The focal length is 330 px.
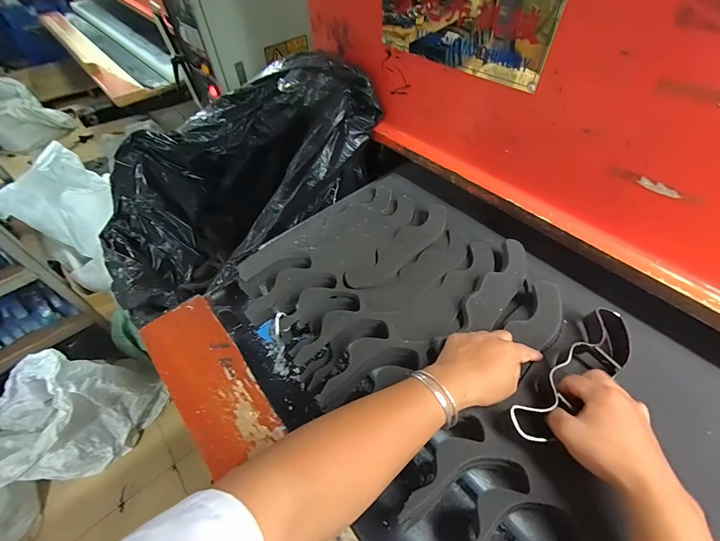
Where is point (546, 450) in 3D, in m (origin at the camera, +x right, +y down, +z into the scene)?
(0.194, 0.188, 0.343)

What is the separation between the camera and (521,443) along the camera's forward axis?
35.3 cm

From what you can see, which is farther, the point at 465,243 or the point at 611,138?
the point at 465,243

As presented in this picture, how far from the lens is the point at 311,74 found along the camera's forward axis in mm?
600

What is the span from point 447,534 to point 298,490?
0.233 meters

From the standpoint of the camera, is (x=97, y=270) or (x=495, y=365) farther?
(x=97, y=270)

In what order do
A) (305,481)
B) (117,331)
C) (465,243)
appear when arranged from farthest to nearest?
(117,331) → (465,243) → (305,481)

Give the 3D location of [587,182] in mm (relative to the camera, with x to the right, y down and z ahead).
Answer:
(290, -112, 418)

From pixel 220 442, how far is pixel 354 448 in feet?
0.808

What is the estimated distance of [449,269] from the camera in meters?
0.502

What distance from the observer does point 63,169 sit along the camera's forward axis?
3.891 ft

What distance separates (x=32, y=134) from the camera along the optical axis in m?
1.936

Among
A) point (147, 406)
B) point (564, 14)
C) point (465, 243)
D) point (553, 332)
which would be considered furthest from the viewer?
point (147, 406)

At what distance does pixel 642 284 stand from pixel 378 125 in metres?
0.488

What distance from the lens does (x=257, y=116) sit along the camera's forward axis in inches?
25.82

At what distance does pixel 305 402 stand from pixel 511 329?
305 millimetres

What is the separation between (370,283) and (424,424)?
0.731 ft

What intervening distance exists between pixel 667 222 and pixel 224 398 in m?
0.608

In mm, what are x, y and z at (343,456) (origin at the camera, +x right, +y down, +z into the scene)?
(-15, 164, 291)

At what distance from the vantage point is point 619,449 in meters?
0.286

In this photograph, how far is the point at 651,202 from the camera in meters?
0.378

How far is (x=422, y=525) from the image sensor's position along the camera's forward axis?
0.391 metres

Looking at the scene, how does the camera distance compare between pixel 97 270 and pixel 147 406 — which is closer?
pixel 97 270
